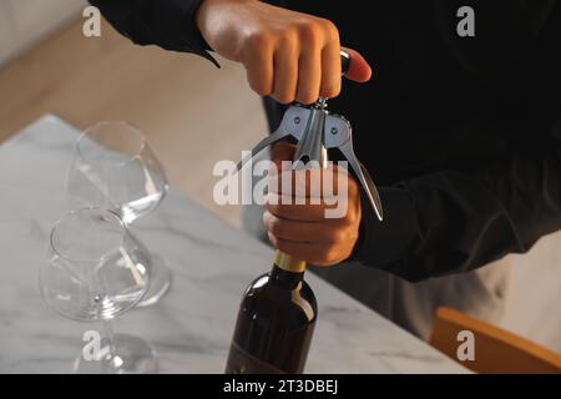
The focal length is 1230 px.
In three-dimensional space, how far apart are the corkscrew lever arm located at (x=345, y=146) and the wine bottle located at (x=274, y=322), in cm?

20.7cm

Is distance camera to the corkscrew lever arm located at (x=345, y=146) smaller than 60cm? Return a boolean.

false

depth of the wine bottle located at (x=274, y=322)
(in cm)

110.9cm

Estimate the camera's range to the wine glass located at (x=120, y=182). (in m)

1.236m

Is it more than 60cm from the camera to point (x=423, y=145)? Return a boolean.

true

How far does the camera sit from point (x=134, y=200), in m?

1.245m

